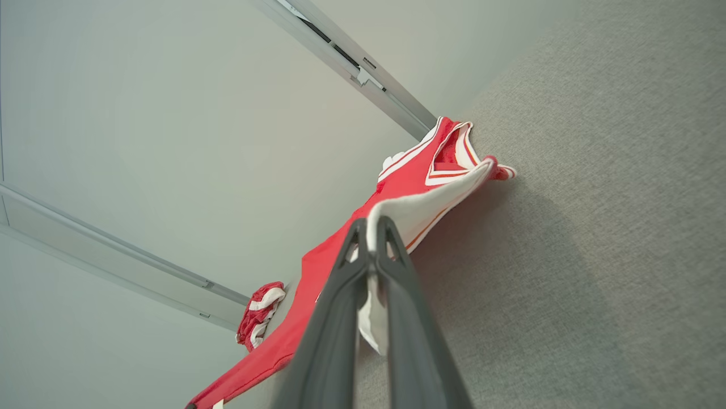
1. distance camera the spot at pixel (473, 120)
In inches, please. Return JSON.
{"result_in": 14.4}
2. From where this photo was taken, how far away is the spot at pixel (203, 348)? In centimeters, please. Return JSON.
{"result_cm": 100.9}
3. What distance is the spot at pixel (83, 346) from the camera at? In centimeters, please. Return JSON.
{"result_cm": 90.5}
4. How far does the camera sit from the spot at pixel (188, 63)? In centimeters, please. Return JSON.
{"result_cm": 66.0}
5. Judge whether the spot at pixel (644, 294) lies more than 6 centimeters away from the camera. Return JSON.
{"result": true}
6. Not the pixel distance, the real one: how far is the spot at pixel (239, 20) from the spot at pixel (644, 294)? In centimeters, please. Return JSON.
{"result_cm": 76.9}
